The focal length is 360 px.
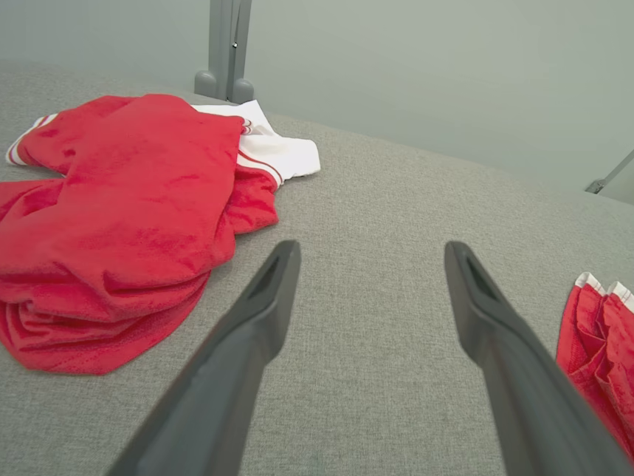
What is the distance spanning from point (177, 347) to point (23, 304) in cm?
8.0

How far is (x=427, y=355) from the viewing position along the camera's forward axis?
9.92 inches

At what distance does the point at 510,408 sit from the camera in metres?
0.059

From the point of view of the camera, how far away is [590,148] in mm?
783

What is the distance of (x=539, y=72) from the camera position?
0.658 m

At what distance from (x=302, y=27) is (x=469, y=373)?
0.613m

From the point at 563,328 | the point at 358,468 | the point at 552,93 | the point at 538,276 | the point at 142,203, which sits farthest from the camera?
the point at 552,93

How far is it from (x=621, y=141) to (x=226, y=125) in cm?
94.0

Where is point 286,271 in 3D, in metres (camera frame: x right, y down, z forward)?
(-0.007, 0.008, 0.092)

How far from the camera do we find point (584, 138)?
0.765 m

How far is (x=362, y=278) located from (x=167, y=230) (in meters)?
0.142

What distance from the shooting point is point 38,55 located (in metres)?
0.662

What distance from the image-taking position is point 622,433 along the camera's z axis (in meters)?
0.227

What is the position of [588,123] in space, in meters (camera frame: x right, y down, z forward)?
(0.617, -0.261, 0.736)

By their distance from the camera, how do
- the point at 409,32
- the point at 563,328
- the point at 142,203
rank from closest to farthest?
the point at 142,203 < the point at 563,328 < the point at 409,32

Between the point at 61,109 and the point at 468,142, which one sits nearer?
the point at 61,109

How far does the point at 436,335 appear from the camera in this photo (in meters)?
0.264

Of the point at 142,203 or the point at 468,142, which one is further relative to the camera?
the point at 468,142

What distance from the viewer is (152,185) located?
0.814 feet

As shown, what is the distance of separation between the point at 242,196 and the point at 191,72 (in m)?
0.508

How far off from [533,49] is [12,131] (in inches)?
30.86

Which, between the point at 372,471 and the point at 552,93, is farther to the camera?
the point at 552,93

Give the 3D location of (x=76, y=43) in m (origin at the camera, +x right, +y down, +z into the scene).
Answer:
(-0.414, -0.335, 0.645)
